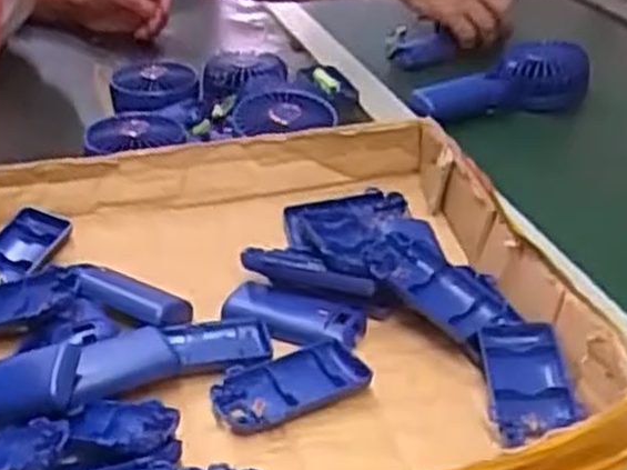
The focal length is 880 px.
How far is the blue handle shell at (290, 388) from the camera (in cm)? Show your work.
Edges: (214, 414), (364, 362)
Physical span ≈ 9.7 cm
Span in the image = √((364 - 214)² + (414 - 362)²) = 159 px
Distance = focal length × physical span / span in the image = 880 × 9.7 / 159 = 53.7 cm
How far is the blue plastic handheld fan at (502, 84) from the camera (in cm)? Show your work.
Edges: (410, 93), (589, 77)
Physical span ≈ 17.9 cm
Span in the image = √((589 - 410)² + (93 - 77)²) = 180 px
Distance = focal length × physical span / span in the image = 880 × 17.9 / 180 = 87.5 cm
